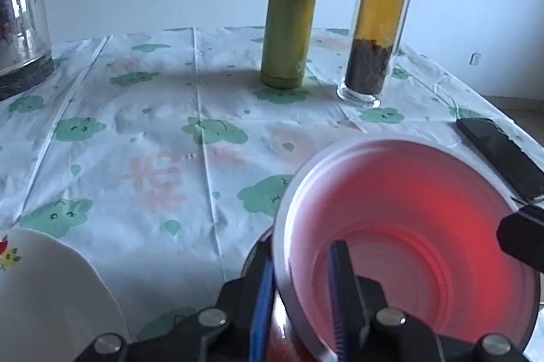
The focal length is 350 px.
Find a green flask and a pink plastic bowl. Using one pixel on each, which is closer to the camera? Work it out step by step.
Green flask: pixel (290, 16), depth ~ 39.3 cm
Pink plastic bowl: pixel (402, 248), depth ~ 17.1 cm
Comparison: 17.1 < 39.3
Closer: pink plastic bowl
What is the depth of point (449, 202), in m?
0.162
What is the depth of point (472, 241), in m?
0.154
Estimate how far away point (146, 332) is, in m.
0.172
